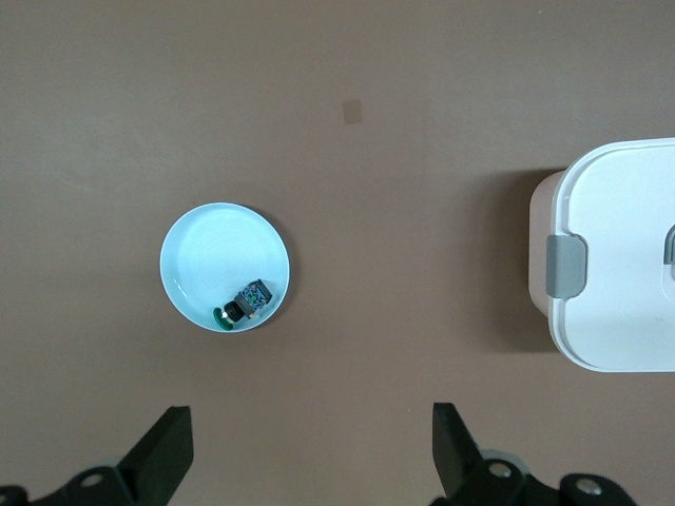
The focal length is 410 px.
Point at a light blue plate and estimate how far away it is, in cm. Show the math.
Pixel: (222, 247)
Edge pixels: (160, 268), (289, 268)
Apparent size = 289 - 160 = 129 px
True size ≈ 18.4 cm
Distance from the camera = focal length * true size / apparent size = 410 * 18.4 / 129 = 58.5 cm
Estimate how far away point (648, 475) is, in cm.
59.8
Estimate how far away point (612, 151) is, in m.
0.390
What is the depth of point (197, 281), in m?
0.591
